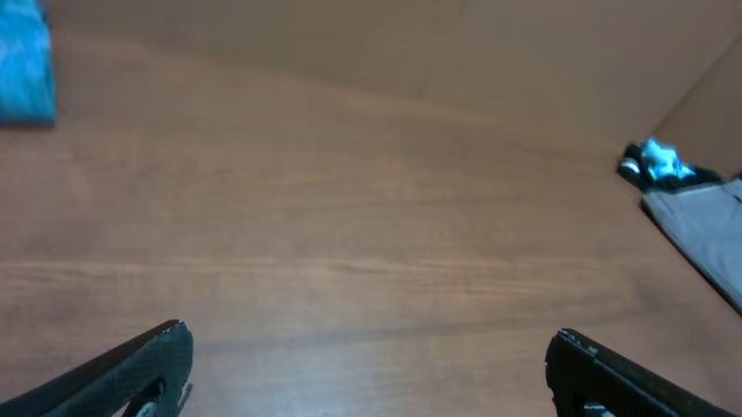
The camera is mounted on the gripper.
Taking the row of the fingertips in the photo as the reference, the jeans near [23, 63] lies above it.
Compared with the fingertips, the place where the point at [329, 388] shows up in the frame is lower.
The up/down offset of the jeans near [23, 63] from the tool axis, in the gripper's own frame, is 0.045 meters up.
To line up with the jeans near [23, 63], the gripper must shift left.
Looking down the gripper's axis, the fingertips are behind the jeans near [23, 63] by 0.264 meters.
